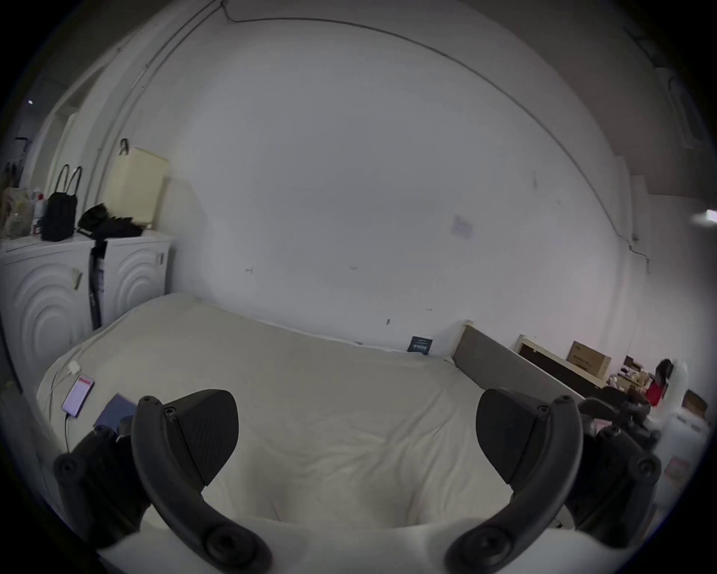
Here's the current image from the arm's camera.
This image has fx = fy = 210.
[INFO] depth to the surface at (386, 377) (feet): 3
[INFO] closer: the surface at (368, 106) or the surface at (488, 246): surface at (368, 106)
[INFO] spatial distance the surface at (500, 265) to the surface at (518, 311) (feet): 2
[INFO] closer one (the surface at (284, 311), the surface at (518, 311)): surface at (284, 311)
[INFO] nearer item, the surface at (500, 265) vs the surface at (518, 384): surface at (518, 384)
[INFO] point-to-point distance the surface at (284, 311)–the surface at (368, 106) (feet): 5
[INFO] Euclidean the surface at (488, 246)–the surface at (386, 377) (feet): 4
